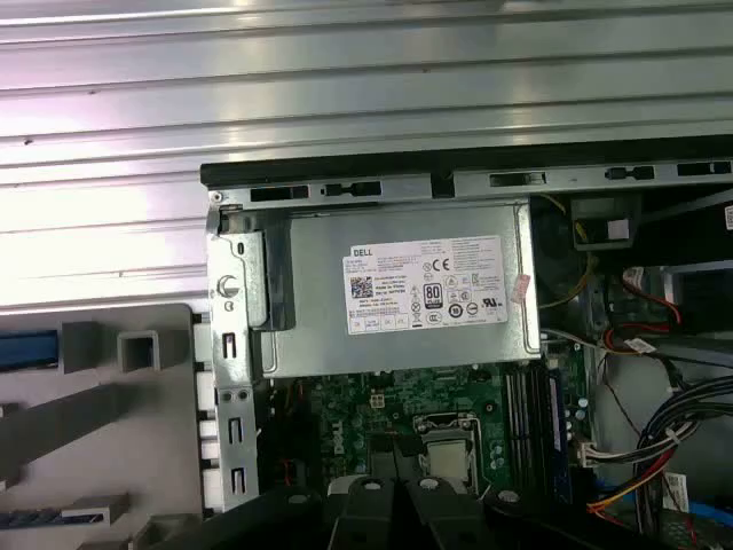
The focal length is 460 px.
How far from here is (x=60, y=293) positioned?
1.223 ft

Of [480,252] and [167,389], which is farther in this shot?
[167,389]

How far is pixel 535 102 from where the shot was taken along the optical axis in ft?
1.265

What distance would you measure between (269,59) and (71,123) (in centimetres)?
17.6

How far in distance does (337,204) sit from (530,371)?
227 millimetres

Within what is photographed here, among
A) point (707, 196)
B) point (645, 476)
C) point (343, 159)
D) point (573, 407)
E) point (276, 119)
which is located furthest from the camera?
point (276, 119)

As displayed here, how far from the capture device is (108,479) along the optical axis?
0.360 metres

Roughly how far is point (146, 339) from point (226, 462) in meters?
0.180

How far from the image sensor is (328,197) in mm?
211

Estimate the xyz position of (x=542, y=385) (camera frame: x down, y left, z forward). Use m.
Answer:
(0.081, -0.139, 0.353)

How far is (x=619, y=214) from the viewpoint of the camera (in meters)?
0.228

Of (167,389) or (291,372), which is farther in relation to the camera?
(167,389)

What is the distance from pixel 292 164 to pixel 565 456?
286 millimetres

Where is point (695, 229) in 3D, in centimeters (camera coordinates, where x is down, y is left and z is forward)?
(-3.0, -19.3, 26.1)

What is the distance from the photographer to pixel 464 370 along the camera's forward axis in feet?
1.181

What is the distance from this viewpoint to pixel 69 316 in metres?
0.369

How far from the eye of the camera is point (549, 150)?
0.694 ft

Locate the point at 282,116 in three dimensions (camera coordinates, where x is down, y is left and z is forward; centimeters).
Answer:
(-13.9, 6.9, 38.1)

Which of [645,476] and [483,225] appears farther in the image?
[645,476]

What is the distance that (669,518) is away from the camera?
317 mm

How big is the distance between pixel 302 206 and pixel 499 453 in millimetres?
257

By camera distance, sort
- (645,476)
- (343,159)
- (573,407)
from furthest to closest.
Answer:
(573,407) → (645,476) → (343,159)

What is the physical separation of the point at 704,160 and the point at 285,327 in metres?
0.219
